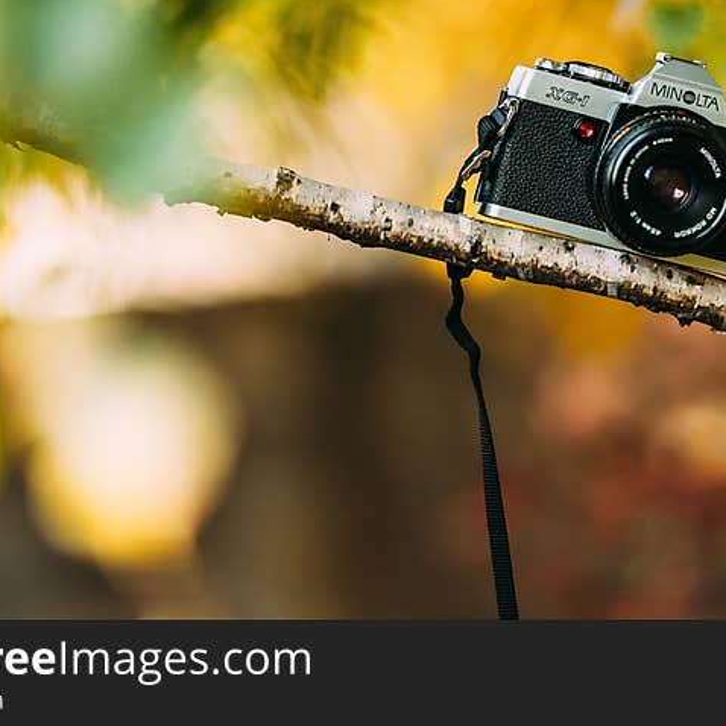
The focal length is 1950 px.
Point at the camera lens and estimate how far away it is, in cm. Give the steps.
Position in the image: (667, 183)
Opposite edges: (618, 239), (714, 125)
Size in the image = √((714 - 618)² + (239 - 125)²) = 149 px
Physical size ≈ 6.2 cm
Depth = focal length × physical size / size in the image = 1950 × 6.2 / 149 = 81.1 cm
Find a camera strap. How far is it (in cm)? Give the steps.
Position in the image: (476, 381)
Opposite edges: (480, 122), (503, 618)
Size in the image = √((503 - 480)² + (618 - 122)²) = 497 px
Physical size ≈ 21.0 cm
Depth = focal length × physical size / size in the image = 1950 × 21.0 / 497 = 82.4 cm
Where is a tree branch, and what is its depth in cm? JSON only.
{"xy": [503, 251], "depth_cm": 77.1}
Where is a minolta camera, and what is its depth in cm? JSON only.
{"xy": [643, 166], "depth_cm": 80.5}
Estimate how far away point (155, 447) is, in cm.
76.1
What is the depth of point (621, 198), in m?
0.799
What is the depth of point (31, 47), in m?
0.600
